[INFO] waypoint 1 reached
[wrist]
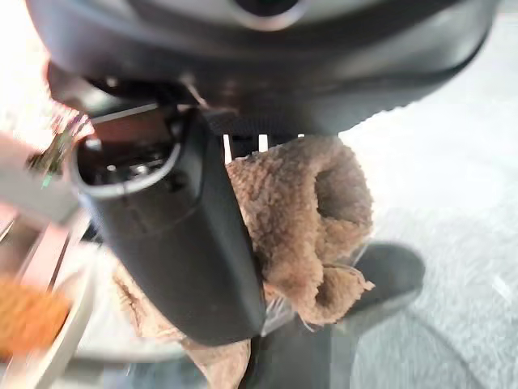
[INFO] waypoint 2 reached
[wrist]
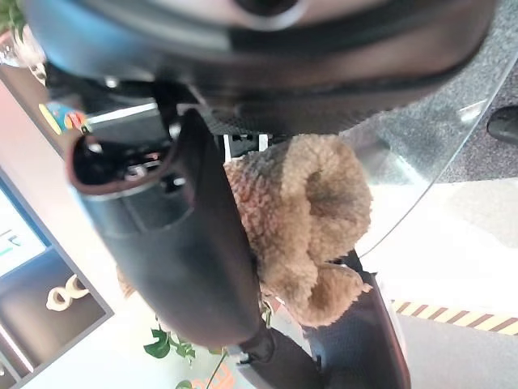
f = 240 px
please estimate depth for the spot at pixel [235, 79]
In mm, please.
51 mm

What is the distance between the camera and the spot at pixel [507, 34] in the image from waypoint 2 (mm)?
420 mm

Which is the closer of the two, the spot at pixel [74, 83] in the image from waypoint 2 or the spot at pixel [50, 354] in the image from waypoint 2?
The spot at pixel [74, 83] in the image from waypoint 2

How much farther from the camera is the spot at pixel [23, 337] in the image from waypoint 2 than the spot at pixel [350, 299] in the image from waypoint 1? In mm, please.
1183 mm

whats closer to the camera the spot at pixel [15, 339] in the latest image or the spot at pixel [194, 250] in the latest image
The spot at pixel [194, 250] in the latest image

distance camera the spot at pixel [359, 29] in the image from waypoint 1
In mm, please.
45 mm

